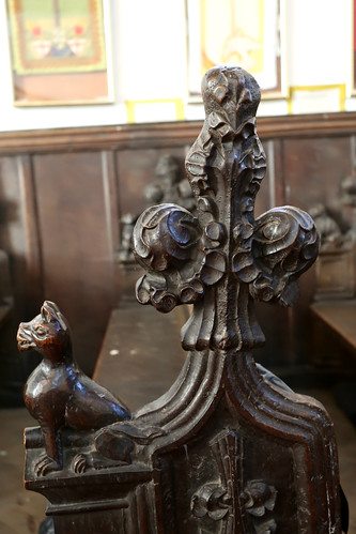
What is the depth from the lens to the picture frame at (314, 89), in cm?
363.3
